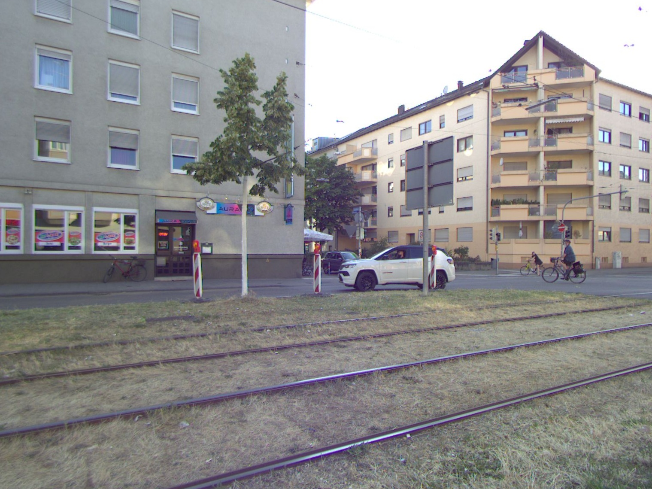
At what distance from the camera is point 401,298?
10656 mm

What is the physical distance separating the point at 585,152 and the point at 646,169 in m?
10.1

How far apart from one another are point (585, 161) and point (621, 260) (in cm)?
986

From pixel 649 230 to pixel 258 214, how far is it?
130 feet

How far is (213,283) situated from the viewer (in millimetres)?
17201

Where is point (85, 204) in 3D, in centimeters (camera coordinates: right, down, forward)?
(-983, -157, 1760)

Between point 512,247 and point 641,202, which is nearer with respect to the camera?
point 512,247

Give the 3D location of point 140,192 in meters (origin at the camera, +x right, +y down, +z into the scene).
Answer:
(-8.03, -2.13, 18.53)

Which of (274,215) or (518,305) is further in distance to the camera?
(274,215)

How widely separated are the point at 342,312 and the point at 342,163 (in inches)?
1679

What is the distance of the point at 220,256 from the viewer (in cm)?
2036

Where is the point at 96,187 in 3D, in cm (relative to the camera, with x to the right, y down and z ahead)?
(-945, -224, 1775)

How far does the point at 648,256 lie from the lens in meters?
40.0

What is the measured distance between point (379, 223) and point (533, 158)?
64.0 feet

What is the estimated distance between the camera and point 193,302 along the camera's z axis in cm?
975

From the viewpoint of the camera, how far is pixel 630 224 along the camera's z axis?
38.5 meters

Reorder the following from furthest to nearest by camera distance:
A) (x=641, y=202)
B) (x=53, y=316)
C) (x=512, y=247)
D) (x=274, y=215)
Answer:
1. (x=641, y=202)
2. (x=512, y=247)
3. (x=274, y=215)
4. (x=53, y=316)

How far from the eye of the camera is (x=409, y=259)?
15.4 metres

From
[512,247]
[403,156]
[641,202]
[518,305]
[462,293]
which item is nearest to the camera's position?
[518,305]

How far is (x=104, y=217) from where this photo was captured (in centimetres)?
2161

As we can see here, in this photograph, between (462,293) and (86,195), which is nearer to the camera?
(462,293)

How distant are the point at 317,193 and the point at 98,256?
102ft

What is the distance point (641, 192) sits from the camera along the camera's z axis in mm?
39432
